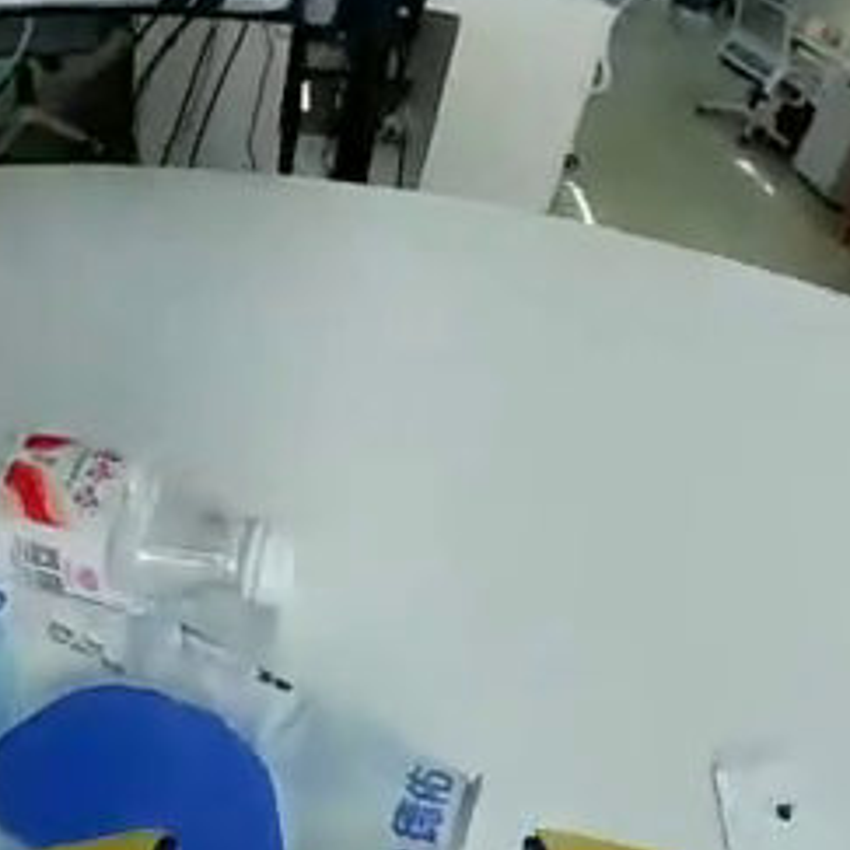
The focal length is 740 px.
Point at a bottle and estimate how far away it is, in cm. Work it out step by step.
Pixel: (71, 515)
Endpoints: (74, 596), (116, 451)
Apparent size = sqrt((116 - 74)^2 + (596 - 451)^2) = 151 px
Real size: about 5.6 cm
Depth = focal length * real size / apparent size = 740 * 5.6 / 151 = 27.4 cm
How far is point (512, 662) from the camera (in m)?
0.299
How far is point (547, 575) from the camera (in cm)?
33.1
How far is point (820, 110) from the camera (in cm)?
304.8
